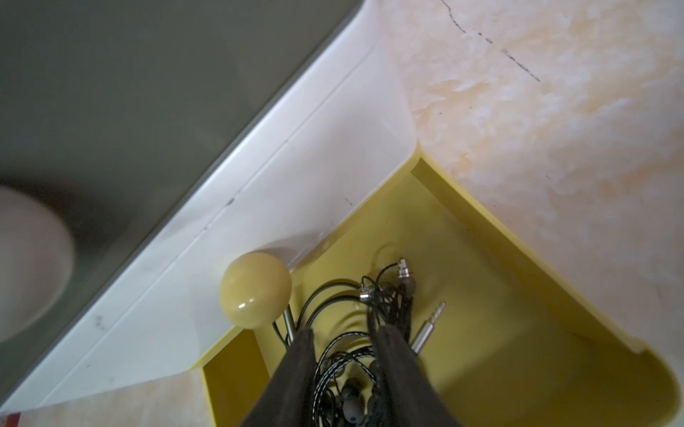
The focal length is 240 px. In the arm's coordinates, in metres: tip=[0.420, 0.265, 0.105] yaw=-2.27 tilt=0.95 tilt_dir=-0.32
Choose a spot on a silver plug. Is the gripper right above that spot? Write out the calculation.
Silver plug: pixel (428, 326)
Where the gripper would land: (403, 334)
Error right in the image ≈ 0.018 m
Error up in the image ≈ 0.005 m
Image right, in the arm's axes = (cos(yaw), sin(yaw)) = (cos(-2.27), sin(-2.27)) = (-0.644, -0.765)
Image up, in the arm's axes = (-sin(yaw), cos(yaw)) = (0.765, -0.644)
Move = error right · image right + error up · image up = 0.018 · (-0.644, -0.765) + 0.005 · (0.765, -0.644) = (-0.008, -0.017) m
Target = tip + move = (0.420, 0.265) + (-0.008, -0.017) = (0.412, 0.248) m
Distance to move = √((-0.008)² + (-0.017)²) = 0.019 m
Lined up (within 0.02 m)? 0.019 < 0.02, so yes
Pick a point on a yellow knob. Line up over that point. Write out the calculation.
Yellow knob: pixel (255, 291)
Where the gripper would land: (403, 334)
Error right in the image ≈ -0.027 m
Error up in the image ≈ 0.018 m
Image right, in the arm's axes = (cos(yaw), sin(yaw)) = (cos(-2.27), sin(-2.27)) = (-0.644, -0.765)
Image up, in the arm's axes = (-sin(yaw), cos(yaw)) = (0.765, -0.644)
Move = error right · image right + error up · image up = -0.027 · (-0.644, -0.765) + 0.018 · (0.765, -0.644) = (0.031, 0.009) m
Target = tip + move = (0.420, 0.265) + (0.031, 0.009) = (0.451, 0.274) m
Distance to move = √(0.031² + 0.009²) = 0.032 m
Lined up to begin with (within 0.02 m)? 0.032 ≥ 0.02, so no
